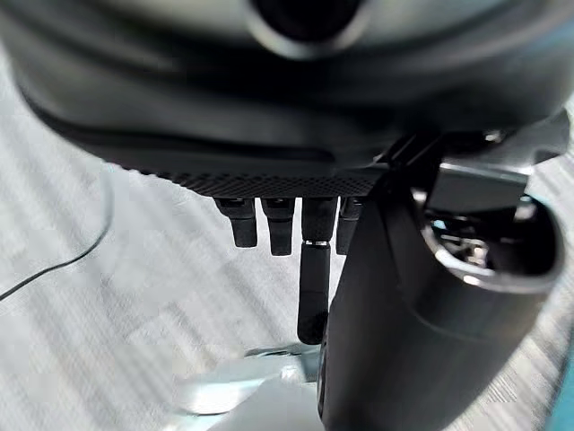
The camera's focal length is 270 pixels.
**Question:** What's the camera's distance to the surface at (549,119)? [millimetres]
**Answer:** Approx. 61mm.

**Question:** How much distance separates the camera from the surface at (418,292)? [millimetres]
**Answer:** Approx. 64mm.

**Question:** Which is nearer in depth, the surface at (421,300) or the surface at (319,319)?
**Answer:** The surface at (421,300).

**Question:** How far is the surface at (246,152) from me, looking through this camera? [millimetres]
**Answer:** Approx. 67mm.

**Question:** Kindly provide the distance between the surface at (409,356) and the surface at (421,300). [millimetres]
**Answer:** Approx. 19mm.

**Question:** the camera and the surface at (409,356) more than 100mm apart? (yes/no)
**Answer:** No.

**Question:** Find the distance between the surface at (465,377) and the camera. [millimetres]
**Answer:** Approx. 71mm.

